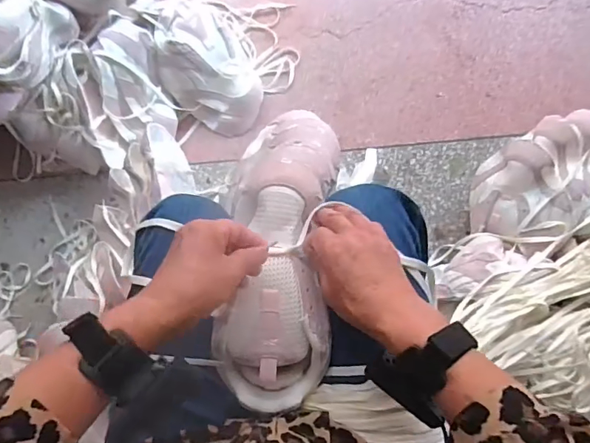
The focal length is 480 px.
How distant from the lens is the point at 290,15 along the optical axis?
3.469ft

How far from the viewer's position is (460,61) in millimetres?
1056

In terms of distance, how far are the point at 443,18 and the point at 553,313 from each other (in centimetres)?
65.9

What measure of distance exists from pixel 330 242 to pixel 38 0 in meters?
0.743

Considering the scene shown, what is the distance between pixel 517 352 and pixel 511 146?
35.2 centimetres

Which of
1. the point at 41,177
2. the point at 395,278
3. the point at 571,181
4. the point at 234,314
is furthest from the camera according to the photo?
the point at 41,177

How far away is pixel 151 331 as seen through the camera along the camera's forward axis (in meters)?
0.325

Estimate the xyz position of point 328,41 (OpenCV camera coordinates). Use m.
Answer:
(0.070, -0.376, 1.051)

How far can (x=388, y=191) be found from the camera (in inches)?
20.80

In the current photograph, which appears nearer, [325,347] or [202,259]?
[202,259]

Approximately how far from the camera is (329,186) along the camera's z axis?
1.726 ft

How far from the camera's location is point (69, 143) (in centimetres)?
90.9

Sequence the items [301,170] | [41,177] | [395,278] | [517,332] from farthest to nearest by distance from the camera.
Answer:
[41,177] → [517,332] → [301,170] → [395,278]

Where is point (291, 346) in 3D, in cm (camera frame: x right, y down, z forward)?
(-0.3, 11.9, 44.4)

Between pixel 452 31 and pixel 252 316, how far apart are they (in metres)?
0.874

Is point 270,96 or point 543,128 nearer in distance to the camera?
point 543,128

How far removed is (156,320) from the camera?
0.326 meters

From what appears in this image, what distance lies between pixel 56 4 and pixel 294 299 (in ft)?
2.472

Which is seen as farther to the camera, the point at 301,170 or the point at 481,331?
the point at 481,331

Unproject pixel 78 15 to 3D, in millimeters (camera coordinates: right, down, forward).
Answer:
(-427, -402, 964)

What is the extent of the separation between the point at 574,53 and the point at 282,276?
0.956 meters

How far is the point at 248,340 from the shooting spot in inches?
17.19

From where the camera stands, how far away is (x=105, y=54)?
88.5 cm
